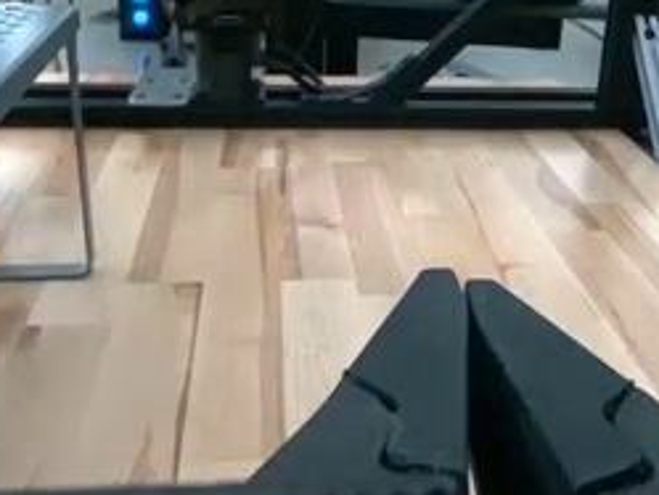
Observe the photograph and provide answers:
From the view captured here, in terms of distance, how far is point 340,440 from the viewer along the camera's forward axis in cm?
6.6

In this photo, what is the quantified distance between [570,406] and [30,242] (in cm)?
46.0

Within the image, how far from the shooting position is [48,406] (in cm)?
37.3

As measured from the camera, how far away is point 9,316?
437 millimetres

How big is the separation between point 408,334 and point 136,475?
28.2cm

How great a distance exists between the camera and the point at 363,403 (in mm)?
73

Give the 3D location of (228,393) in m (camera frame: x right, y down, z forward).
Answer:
(-0.043, 0.063, 0.389)

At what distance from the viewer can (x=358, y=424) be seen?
0.069m

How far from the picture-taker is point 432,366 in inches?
3.13

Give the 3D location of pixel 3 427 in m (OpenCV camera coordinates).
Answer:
(-0.129, 0.071, 0.359)

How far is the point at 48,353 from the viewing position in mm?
411

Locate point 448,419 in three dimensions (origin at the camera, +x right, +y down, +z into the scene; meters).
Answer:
(0.010, 0.014, 0.070)

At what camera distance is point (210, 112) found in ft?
2.350

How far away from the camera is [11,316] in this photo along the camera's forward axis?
0.437m
